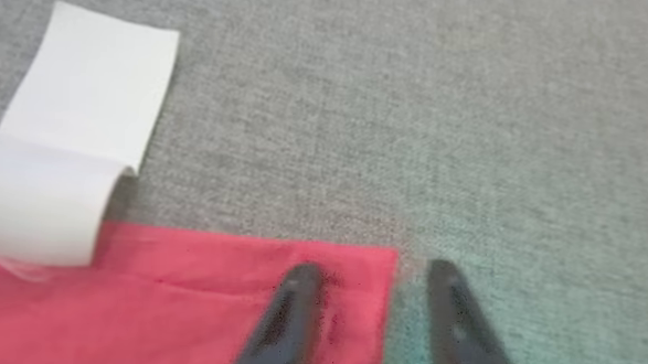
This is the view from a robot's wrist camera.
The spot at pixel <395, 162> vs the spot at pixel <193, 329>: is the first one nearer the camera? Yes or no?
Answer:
no
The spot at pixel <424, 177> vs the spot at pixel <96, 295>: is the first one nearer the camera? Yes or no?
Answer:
no
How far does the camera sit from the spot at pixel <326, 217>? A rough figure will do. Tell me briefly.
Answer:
About 11 cm from the camera.
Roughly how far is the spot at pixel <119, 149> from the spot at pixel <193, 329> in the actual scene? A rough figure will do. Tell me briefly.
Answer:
Around 4 cm, point to point.
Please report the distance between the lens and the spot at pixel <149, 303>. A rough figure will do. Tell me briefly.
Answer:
Roughly 9 cm from the viewpoint.
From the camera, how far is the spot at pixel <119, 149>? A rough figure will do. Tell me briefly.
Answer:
Looks like 11 cm.
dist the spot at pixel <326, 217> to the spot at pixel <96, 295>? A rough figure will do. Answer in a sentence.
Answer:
It's about 4 cm.
